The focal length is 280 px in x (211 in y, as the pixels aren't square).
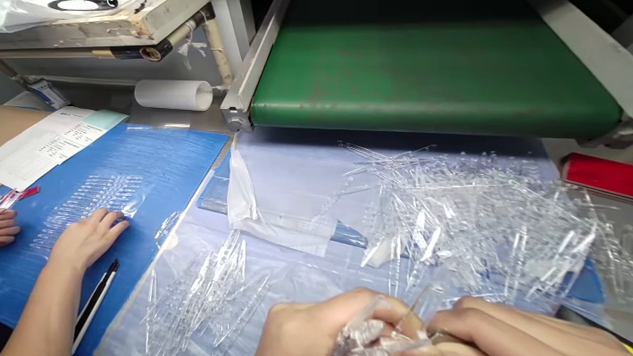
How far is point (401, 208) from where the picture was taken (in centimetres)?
45.6

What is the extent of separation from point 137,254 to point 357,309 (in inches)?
15.21

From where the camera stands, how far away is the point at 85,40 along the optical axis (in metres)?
0.280

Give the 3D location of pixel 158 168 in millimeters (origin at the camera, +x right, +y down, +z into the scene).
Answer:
(-303, -18, 497)

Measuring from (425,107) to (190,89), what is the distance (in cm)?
43.7

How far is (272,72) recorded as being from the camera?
44.6 cm

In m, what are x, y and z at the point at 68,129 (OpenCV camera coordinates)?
(-0.594, -0.145, 0.544)

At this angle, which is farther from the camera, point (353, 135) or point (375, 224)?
point (353, 135)

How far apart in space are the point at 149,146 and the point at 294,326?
0.528 metres

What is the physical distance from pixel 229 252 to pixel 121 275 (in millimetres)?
168

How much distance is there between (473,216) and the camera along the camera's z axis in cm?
44.0

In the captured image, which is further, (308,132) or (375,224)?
(308,132)

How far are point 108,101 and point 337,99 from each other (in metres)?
0.624

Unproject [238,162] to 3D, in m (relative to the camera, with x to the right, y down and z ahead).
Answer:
(-0.139, -0.035, 0.499)

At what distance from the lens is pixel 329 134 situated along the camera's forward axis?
557mm

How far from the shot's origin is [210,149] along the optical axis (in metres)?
0.525

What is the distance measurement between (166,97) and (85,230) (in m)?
0.387

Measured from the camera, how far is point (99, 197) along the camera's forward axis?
455 mm

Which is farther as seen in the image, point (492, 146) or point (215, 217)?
point (492, 146)

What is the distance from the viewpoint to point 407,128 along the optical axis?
423mm

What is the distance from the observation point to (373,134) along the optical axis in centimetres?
55.8
